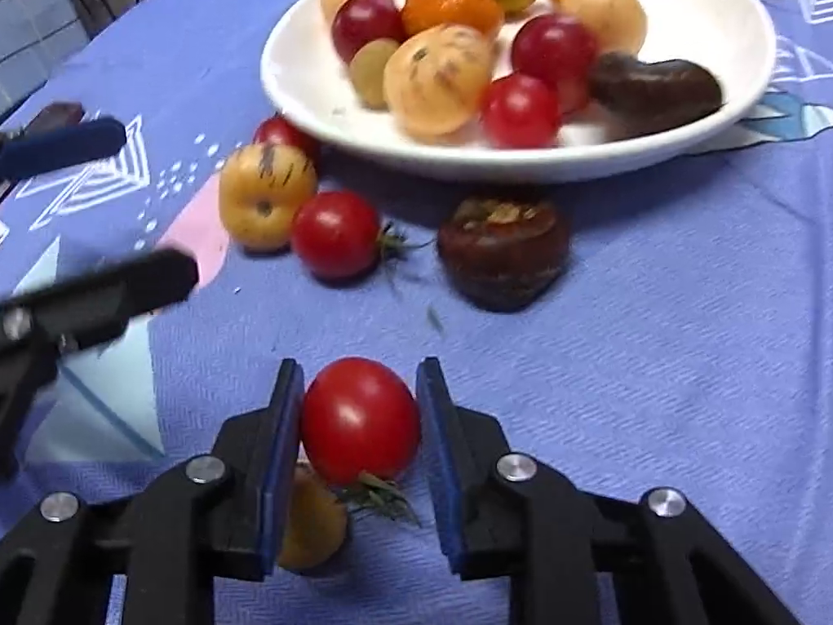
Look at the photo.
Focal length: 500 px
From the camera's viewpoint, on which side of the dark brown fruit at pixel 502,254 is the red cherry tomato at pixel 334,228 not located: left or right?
right
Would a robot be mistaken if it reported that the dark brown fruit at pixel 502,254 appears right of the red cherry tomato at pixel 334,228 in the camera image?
no
